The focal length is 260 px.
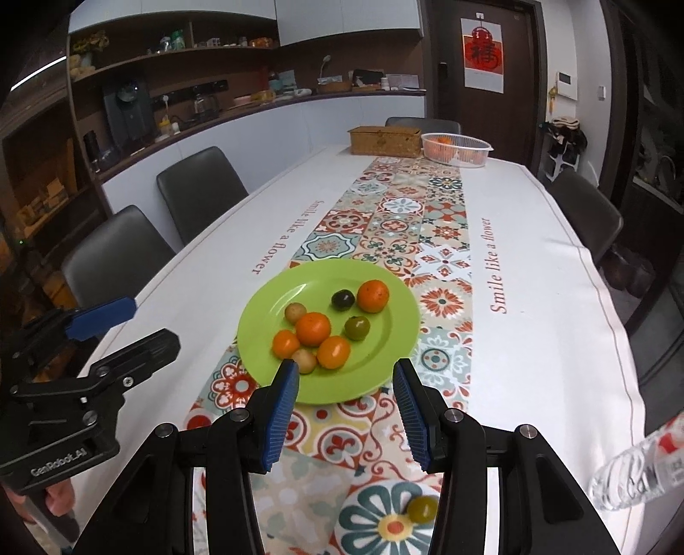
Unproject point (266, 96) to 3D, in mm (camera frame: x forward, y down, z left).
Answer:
(1583, -1565, 626)

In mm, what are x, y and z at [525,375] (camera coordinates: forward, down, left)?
(241, 94, -205)

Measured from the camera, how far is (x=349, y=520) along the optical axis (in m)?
0.164

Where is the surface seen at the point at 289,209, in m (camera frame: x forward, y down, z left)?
(0.584, -0.196, 0.132)

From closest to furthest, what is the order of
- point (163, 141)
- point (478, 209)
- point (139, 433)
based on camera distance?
point (139, 433) < point (478, 209) < point (163, 141)

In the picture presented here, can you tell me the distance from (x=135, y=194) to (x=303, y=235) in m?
0.787

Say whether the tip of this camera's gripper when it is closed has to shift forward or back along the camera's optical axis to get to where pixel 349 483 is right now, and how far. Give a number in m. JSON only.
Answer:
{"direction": "forward", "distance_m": 0.061}

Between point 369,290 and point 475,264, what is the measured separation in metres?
0.200

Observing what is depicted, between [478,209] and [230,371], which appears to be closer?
[230,371]

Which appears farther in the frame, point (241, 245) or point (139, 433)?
point (241, 245)

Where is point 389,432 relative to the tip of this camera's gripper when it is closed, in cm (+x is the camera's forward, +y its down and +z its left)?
(9.4, 9.5, -4.0)

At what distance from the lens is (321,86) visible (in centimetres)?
156.9

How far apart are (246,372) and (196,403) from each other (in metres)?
0.075

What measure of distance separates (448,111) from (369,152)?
148.5 centimetres

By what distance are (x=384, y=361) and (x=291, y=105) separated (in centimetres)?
187.2

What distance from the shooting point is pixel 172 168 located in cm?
79.8

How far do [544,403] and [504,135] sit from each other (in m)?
2.319

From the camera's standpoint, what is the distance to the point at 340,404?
0.250 meters

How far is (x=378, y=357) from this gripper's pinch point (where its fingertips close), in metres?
0.149

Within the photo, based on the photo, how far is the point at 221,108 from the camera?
1.341 metres

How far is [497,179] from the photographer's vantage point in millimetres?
666

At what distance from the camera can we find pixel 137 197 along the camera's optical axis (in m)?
0.715

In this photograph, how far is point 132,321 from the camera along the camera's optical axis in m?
0.367

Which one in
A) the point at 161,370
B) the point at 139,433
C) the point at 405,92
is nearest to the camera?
the point at 139,433

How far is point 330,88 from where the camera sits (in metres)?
1.541

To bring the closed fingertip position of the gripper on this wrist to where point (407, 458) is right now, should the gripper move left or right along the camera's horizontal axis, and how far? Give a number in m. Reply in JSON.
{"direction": "right", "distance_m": 0.055}

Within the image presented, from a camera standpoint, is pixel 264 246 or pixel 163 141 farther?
pixel 163 141
